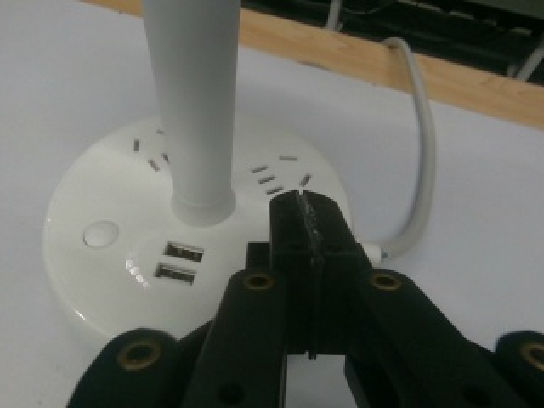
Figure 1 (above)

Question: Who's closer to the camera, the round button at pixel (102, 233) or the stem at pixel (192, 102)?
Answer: the stem

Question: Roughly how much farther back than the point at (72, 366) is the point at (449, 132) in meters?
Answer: 0.107 metres

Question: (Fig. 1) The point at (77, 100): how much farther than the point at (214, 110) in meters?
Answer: 0.113 metres

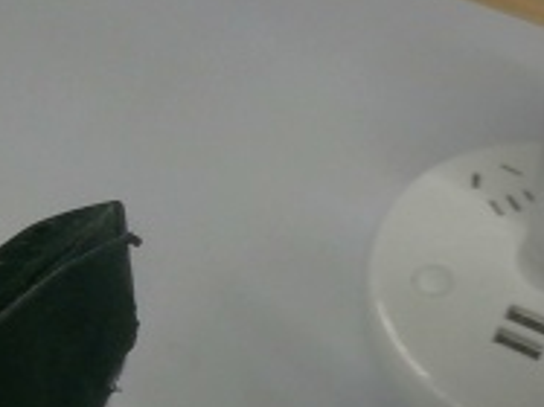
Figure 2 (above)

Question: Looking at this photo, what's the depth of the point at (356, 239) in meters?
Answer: 0.241 metres

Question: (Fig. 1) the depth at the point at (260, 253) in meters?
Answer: 0.091 metres

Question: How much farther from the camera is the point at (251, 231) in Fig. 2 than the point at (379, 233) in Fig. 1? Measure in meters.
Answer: 0.071 metres

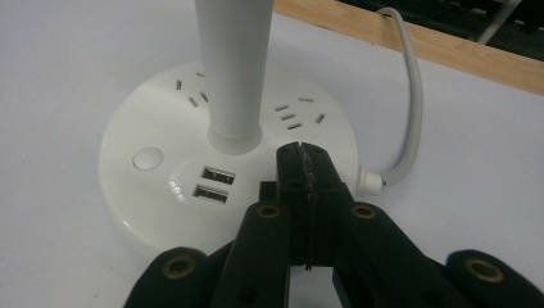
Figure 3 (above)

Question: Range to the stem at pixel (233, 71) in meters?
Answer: 0.089 metres

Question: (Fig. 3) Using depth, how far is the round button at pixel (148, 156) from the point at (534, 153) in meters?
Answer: 0.238 metres

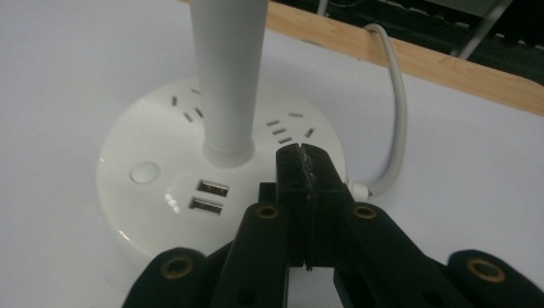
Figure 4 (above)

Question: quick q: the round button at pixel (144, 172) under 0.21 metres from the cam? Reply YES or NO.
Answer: YES

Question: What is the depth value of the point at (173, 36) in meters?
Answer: 0.234 metres

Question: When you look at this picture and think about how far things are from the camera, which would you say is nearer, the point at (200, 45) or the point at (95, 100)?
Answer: the point at (200, 45)

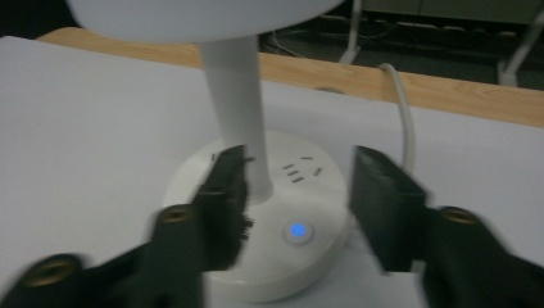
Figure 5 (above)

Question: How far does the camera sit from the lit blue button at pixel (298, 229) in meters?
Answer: 0.154 metres

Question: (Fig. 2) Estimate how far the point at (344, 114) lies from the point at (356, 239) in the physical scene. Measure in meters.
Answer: 0.076 metres

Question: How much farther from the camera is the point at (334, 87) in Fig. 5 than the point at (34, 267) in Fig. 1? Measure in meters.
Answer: 0.191 metres

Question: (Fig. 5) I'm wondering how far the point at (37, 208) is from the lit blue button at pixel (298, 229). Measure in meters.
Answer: 0.204 metres

